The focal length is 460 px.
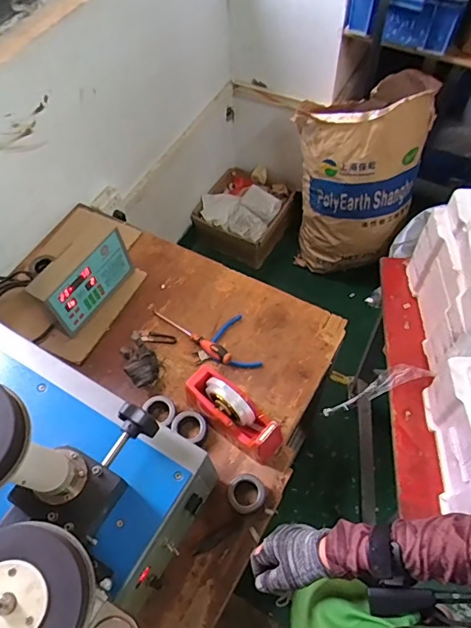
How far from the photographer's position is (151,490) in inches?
25.80

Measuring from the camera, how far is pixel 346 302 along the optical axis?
1.822 m

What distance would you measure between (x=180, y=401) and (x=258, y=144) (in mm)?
1198

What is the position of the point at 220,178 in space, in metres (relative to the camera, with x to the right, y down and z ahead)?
(-0.063, -0.539, 1.894)

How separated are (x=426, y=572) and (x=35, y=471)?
456mm

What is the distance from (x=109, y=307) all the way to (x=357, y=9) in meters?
1.009

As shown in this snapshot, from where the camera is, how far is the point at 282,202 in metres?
1.777

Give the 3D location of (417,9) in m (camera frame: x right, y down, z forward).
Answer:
(0.437, -0.729, 1.178)

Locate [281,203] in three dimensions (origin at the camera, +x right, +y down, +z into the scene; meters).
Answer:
(0.173, -0.412, 1.776)

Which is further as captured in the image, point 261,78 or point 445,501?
point 261,78

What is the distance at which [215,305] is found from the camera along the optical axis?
3.455 ft

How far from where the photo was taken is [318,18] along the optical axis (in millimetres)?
1356

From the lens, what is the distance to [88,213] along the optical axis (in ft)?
3.853

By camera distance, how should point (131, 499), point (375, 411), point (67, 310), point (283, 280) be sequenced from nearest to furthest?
point (131, 499), point (67, 310), point (375, 411), point (283, 280)

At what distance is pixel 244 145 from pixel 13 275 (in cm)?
108.6

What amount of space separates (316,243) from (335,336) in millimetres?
799

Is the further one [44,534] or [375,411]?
[375,411]

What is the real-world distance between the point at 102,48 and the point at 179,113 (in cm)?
38.7

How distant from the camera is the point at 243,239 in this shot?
173.2cm

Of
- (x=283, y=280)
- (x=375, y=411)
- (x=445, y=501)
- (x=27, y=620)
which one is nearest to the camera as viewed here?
(x=27, y=620)

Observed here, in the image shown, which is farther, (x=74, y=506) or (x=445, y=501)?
(x=445, y=501)

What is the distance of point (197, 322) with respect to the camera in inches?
40.47

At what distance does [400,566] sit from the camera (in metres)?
0.470
